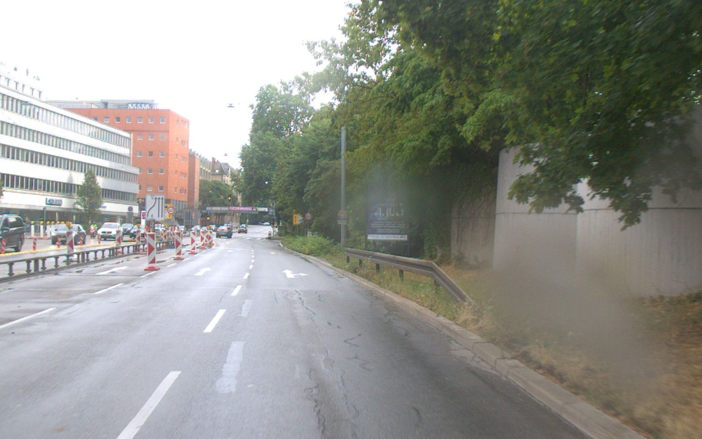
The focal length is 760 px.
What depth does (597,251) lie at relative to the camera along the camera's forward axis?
13.2 meters

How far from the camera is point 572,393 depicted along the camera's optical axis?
22.9 ft

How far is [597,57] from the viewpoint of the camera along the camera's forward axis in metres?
8.64

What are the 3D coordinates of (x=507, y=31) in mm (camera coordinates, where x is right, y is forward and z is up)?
(2365, 11578, 2714)

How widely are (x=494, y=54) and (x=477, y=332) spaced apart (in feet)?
12.3

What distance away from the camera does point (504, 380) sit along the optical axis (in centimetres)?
795

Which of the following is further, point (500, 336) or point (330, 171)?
point (330, 171)

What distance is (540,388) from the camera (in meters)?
7.21

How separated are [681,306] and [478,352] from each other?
11.6 feet

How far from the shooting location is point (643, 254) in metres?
12.3

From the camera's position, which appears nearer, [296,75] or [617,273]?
[617,273]

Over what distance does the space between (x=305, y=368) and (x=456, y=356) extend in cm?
203

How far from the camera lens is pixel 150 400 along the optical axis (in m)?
6.54

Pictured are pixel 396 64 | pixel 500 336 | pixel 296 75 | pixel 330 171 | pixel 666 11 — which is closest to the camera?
pixel 666 11

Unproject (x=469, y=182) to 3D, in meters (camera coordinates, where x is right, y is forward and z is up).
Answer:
(3.39, 21.89, 1.00)

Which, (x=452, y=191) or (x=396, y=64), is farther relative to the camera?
(x=452, y=191)

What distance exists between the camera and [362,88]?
82.0ft

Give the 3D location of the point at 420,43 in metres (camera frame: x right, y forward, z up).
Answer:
(0.97, 10.71, 2.35)

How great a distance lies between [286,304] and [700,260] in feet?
24.3

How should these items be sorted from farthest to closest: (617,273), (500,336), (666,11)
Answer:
1. (617,273)
2. (500,336)
3. (666,11)

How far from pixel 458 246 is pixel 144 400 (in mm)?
16860

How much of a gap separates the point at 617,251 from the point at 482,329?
3559mm

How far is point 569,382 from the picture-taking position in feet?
24.4
